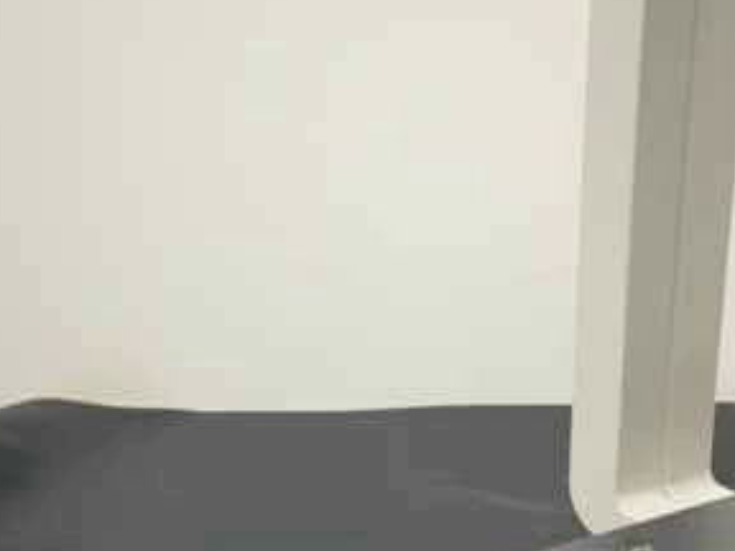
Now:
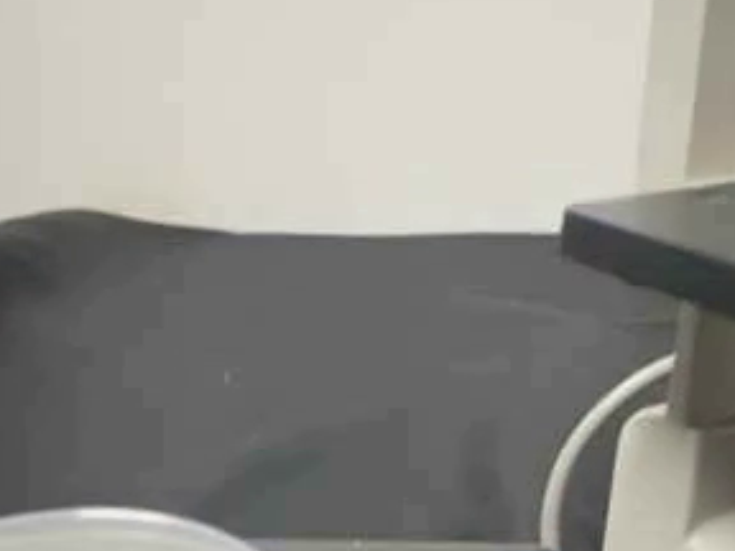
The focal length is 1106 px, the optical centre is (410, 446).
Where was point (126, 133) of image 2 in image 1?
[92, 324]
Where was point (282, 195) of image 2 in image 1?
[246, 378]
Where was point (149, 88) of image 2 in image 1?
[115, 281]
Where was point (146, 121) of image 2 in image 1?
[112, 312]
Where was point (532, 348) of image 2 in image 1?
out of view
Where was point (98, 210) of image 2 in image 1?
[64, 398]
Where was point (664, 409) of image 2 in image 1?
out of view
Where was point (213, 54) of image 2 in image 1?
[177, 249]
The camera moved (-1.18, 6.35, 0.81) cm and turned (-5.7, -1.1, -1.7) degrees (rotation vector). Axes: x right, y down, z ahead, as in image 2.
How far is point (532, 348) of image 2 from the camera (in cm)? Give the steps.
In image 1: out of view, so can't triangulate
Depth ≈ 73.9 cm
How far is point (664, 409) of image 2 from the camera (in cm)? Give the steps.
In image 1: out of view, so can't triangulate
Depth ≈ 31.1 cm
